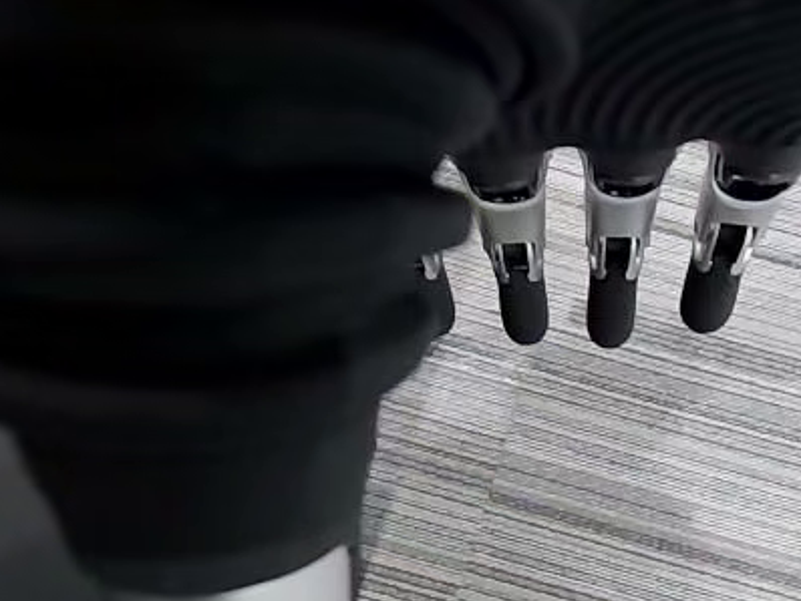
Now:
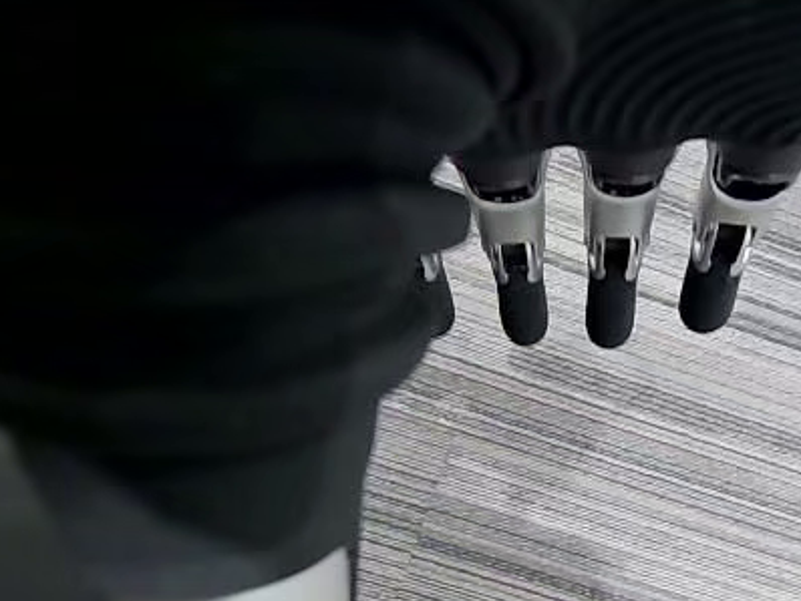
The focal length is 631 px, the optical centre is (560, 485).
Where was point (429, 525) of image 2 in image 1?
[499, 481]
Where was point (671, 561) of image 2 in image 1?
[739, 511]
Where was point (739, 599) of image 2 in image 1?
out of view
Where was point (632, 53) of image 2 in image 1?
on the gripper
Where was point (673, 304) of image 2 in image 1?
hidden
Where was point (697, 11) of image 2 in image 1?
on the gripper
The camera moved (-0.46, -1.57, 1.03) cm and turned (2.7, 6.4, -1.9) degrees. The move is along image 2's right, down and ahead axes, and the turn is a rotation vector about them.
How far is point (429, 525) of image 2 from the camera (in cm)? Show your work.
Same point in image 1: (499, 481)
Lens distortion: small
Corrected for the turn = (499, 481) rotated by (-2.7, -6.4, 1.9) degrees = (426, 508)
Parallax in y = 508 - 525 = -17 px
Pixels from centre = 508 - 485 = 23 px
Depth = (focal length * move down - pixels from centre * move ahead) / parallax = (631 * (-1.57) - 23 * 1.03) / (-17) = (-990.67 - 23.69) / (-17) = -1014.36 / (-17) = 59.7 cm
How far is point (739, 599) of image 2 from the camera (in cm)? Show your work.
Same point in image 1: out of view, so can't triangulate
Depth ~ 60.8 cm
